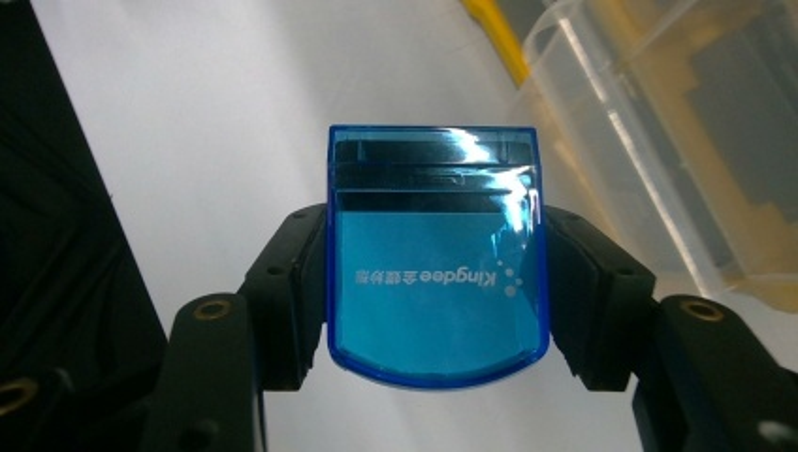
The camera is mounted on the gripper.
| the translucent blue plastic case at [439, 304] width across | 1.7 inches |
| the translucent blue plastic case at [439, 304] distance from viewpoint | 3.1 inches |
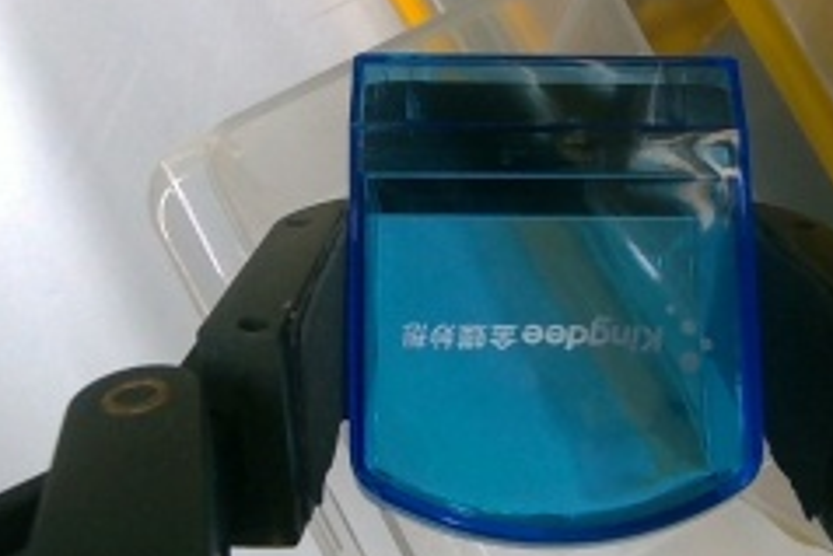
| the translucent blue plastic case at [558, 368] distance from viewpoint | 3.2 inches |
